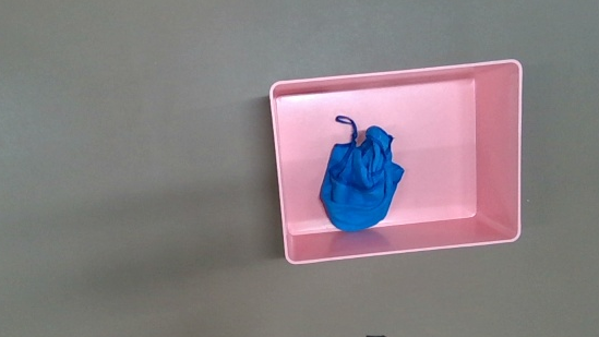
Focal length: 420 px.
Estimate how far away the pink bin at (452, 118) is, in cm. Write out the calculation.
Physical size ~ 33.3 cm
Opposite edges: (278, 173), (519, 151)
Size in pixels = sqrt((519 - 278)**2 + (173 - 151)**2) = 242 px
Depth = focal length * physical size / size in pixels = 420 * 33.3 / 242 = 57.8 cm
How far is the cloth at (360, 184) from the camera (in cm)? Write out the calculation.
Physical size ~ 16.4 cm
Opposite edges: (351, 230), (374, 126)
Size in pixels = sqrt((374 - 351)**2 + (230 - 126)**2) = 107 px
Depth = focal length * physical size / size in pixels = 420 * 16.4 / 107 = 64.4 cm
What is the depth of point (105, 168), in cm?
64.1
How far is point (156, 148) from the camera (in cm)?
63.6
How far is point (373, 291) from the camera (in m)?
0.682
